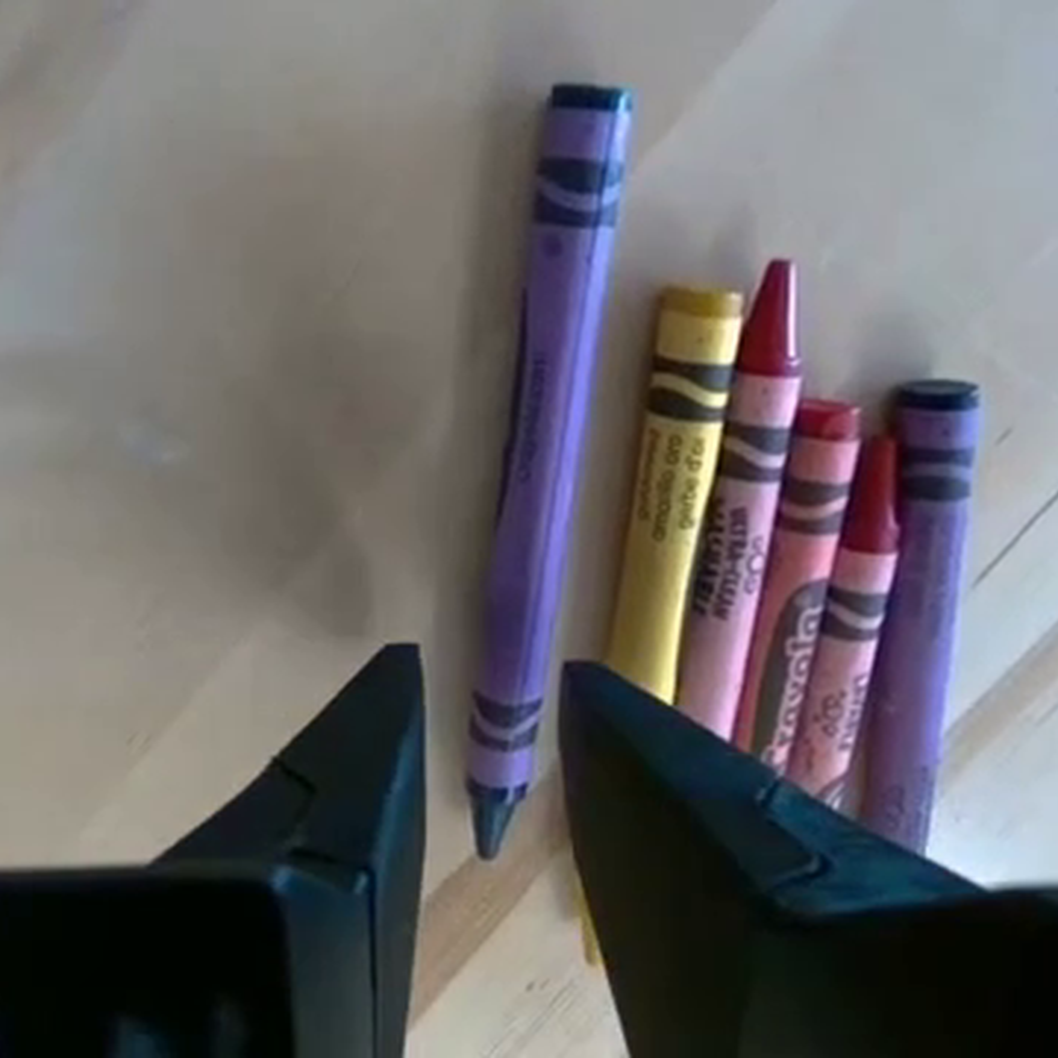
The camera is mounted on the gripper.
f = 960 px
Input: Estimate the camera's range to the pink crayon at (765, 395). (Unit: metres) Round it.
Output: From the lens, the pink crayon at (765, 395) is about 0.11 m away.
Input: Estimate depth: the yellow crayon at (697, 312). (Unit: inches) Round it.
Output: The camera is separated from the yellow crayon at (697, 312) by 4 in.
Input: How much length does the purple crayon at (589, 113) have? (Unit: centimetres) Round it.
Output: The length of the purple crayon at (589, 113) is about 9 cm.
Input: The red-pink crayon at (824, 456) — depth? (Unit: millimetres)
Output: In this image, the depth of the red-pink crayon at (824, 456) is roughly 111 mm.
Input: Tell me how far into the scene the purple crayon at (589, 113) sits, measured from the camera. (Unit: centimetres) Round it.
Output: The camera sees the purple crayon at (589, 113) at a depth of 10 cm.
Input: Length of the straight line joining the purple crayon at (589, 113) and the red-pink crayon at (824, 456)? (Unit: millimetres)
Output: The red-pink crayon at (824, 456) lies at a distance from the purple crayon at (589, 113) of about 47 mm.
